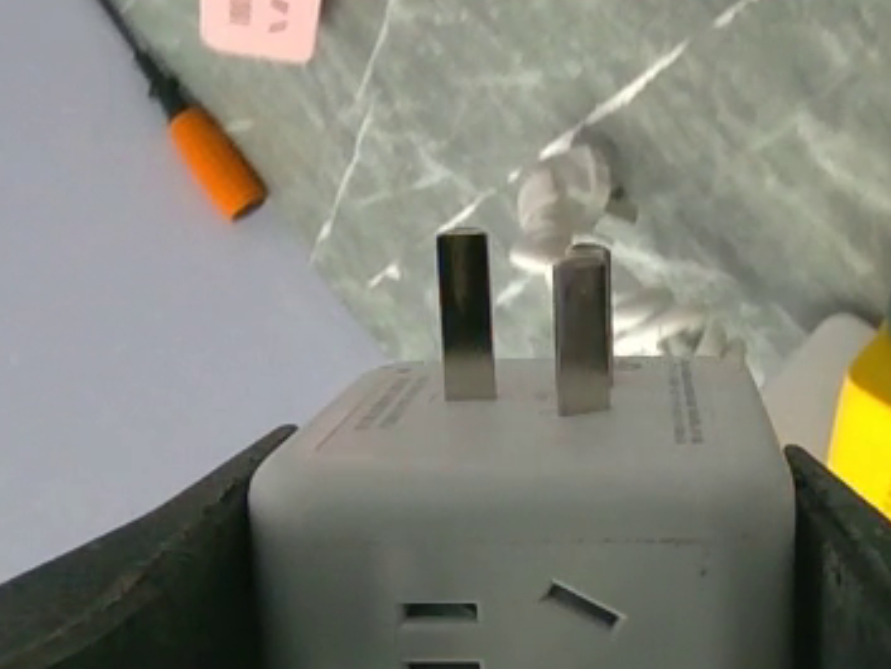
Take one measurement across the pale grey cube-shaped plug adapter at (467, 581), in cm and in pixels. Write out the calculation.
Real span ≈ 5.3 cm
Edge pixels: (258, 581), (791, 581)
Span in the image = 791 − 258 = 533 px
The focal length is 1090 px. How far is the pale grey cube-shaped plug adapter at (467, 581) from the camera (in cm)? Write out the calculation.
Depth = focal length × real span / span in the image = 1090 × 5.3 / 533 = 10.8 cm
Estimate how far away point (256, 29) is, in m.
0.430
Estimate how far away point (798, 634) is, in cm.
12.1
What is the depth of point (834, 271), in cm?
33.3
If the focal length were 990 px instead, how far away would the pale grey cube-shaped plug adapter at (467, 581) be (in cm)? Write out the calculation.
Depth = focal length × real span / span in the image = 990 × 5.3 / 533 = 9.8 cm
